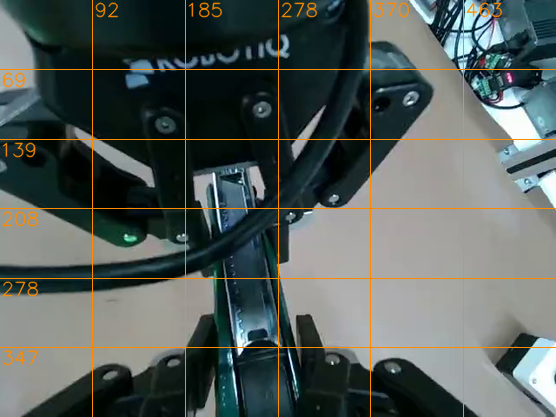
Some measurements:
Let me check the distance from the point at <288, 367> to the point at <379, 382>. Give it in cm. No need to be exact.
about 4 cm

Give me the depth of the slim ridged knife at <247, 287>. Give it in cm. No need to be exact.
about 14 cm

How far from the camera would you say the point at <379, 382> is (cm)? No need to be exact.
about 10 cm

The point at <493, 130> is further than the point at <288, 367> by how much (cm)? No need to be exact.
about 45 cm

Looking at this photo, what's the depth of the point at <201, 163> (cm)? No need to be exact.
about 11 cm

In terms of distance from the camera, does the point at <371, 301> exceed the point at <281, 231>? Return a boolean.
true

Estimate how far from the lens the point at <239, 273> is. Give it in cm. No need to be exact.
about 14 cm

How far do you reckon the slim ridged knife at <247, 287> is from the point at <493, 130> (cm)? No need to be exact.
about 60 cm

